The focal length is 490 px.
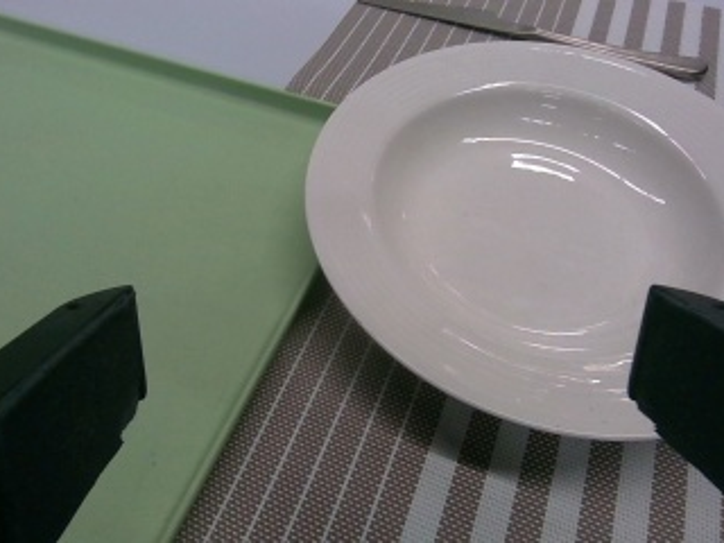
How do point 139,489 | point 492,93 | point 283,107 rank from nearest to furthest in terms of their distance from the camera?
point 139,489 → point 492,93 → point 283,107

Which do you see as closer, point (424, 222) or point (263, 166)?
point (424, 222)

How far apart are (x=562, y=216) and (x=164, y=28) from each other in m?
0.29

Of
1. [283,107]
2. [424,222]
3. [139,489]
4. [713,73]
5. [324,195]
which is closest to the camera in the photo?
[139,489]

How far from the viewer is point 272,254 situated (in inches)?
9.24

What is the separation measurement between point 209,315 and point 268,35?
21.7 centimetres

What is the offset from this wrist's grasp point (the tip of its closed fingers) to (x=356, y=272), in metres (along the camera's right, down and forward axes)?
(-0.006, -0.006, 0.085)

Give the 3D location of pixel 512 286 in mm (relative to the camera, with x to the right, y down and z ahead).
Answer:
(67, 6, 222)

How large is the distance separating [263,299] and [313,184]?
5.7 cm

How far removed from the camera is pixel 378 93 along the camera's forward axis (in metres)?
0.25

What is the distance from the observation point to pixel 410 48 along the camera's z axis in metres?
0.33

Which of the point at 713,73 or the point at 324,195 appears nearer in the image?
the point at 324,195

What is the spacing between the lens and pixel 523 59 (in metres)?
0.27

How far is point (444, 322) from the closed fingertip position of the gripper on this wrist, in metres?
0.09

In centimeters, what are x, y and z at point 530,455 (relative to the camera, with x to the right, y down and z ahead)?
(6.4, 7.1, 19.1)

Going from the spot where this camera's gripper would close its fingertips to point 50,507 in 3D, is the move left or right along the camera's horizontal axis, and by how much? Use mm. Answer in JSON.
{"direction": "left", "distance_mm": 44}

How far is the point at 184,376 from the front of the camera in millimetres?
201

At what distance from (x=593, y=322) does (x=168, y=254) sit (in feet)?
0.64

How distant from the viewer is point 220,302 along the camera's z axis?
220 millimetres

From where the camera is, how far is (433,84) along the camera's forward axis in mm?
260

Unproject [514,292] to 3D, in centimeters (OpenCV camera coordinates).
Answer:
(6.7, 0.9, 22.1)

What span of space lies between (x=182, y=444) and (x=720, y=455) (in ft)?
0.56

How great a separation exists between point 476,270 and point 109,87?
25.0 cm

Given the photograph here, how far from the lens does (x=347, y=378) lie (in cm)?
20.5

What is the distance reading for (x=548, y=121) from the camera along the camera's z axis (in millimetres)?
267

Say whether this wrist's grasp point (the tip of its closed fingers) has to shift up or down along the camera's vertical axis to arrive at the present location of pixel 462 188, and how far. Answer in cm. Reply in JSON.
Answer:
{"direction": "up", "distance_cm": 4.8}

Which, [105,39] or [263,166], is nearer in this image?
[263,166]
